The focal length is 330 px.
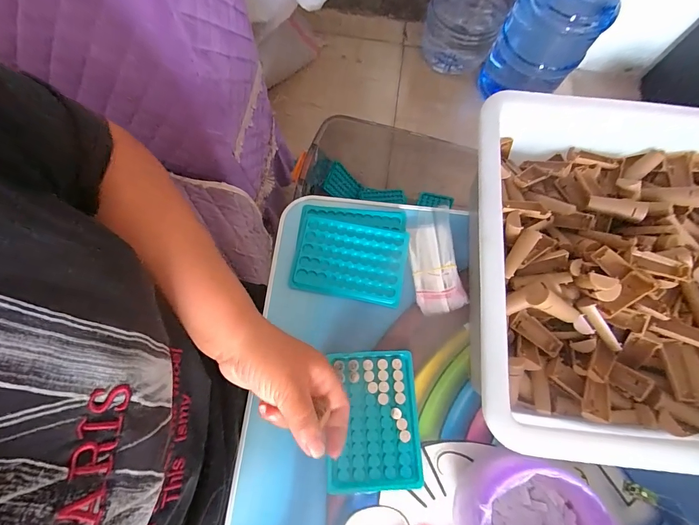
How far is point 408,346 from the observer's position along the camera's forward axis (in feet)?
1.257

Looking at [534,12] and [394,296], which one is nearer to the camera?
[394,296]

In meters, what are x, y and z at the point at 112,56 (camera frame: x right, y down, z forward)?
(-0.267, -0.232, 0.376)

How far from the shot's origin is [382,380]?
357 mm

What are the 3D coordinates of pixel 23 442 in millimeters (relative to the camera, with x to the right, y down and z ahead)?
(-161, 89, 165)

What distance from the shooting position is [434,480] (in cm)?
33.9

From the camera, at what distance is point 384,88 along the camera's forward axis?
115.8 cm

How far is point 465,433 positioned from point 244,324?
0.844ft

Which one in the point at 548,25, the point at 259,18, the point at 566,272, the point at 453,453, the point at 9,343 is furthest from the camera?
the point at 548,25

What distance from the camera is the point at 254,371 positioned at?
10.35 inches

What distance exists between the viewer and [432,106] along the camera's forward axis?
43.31 inches

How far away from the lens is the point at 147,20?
13.60 inches

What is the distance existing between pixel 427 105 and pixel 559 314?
99.0 cm

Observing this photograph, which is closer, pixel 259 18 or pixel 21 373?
pixel 21 373

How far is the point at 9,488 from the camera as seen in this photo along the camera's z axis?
0.159 m

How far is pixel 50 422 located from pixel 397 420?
27.9 centimetres

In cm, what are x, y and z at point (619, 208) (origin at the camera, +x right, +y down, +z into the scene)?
(27.4, -5.4, 33.9)

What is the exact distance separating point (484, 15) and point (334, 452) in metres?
1.187

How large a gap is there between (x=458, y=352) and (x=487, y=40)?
3.572 feet

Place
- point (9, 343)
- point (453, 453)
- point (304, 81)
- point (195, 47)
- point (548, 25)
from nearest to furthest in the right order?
1. point (9, 343)
2. point (453, 453)
3. point (195, 47)
4. point (548, 25)
5. point (304, 81)

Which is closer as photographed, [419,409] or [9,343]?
[9,343]

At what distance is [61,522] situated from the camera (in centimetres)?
16.4

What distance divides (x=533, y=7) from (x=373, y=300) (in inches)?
41.64
